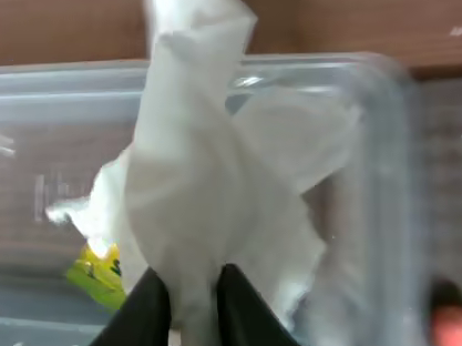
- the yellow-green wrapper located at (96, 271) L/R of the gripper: left
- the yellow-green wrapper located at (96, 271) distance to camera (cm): 19.2
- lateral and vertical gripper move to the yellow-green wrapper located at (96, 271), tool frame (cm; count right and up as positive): -5.1, -6.8
